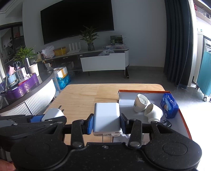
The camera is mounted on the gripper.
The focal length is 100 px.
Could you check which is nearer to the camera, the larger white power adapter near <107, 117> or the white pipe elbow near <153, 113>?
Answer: The larger white power adapter.
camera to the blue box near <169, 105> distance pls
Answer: 27.8 cm.
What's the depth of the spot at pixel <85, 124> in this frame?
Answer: 9.5 cm.
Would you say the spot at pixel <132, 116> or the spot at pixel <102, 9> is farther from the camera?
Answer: The spot at pixel <102, 9>.
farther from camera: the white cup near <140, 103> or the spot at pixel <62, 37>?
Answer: The spot at pixel <62, 37>.
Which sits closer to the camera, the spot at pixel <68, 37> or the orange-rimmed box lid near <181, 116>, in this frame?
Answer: The orange-rimmed box lid near <181, 116>.
